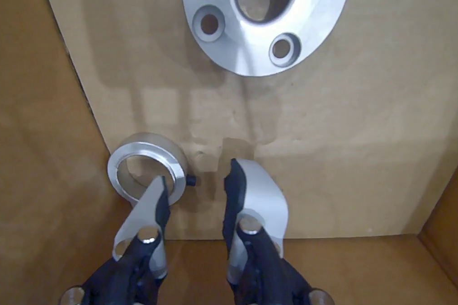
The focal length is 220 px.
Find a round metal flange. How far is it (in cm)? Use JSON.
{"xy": [315, 8], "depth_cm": 6.8}
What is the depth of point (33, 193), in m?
0.09
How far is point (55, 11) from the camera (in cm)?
9.4
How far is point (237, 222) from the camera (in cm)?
9.2
